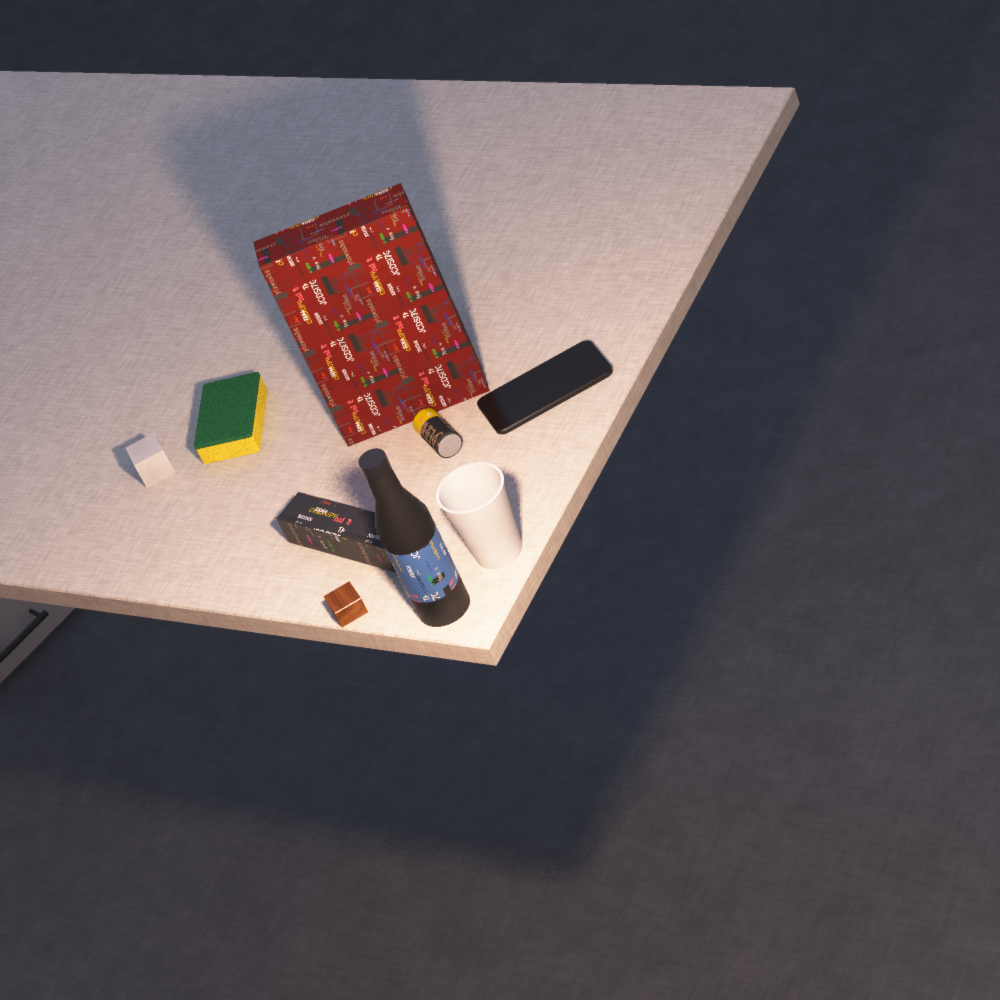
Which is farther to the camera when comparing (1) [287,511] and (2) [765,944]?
(2) [765,944]

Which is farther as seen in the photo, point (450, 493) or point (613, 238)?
point (613, 238)

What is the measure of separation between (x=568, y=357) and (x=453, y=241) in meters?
0.319

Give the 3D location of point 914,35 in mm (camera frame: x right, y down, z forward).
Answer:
(720, -807, 5116)

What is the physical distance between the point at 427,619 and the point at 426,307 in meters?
0.382

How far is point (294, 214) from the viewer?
12.510ft

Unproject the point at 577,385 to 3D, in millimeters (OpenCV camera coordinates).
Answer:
(89, -131, 3381)

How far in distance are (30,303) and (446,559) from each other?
3.170 feet

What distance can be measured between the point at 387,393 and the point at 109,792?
1254 mm

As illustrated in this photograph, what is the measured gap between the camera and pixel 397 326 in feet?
10.990

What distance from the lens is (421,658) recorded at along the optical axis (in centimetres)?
441.9

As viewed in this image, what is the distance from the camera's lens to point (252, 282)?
3738 mm

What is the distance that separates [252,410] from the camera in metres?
3.501

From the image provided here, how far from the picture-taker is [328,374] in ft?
11.069

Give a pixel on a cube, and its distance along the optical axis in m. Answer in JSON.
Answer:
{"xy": [150, 460], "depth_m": 3.493}

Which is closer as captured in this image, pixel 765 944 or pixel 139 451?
pixel 139 451

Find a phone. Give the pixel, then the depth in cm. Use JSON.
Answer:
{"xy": [544, 387], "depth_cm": 339.7}

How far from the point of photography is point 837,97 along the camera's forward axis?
506.2cm

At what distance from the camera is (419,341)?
3.370 meters
